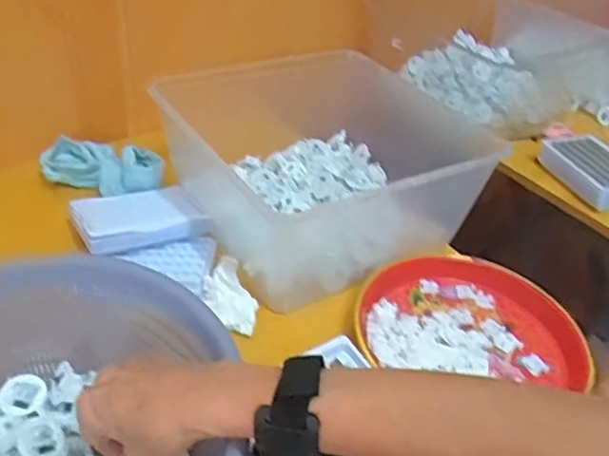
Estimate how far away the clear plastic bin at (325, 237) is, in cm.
64.8
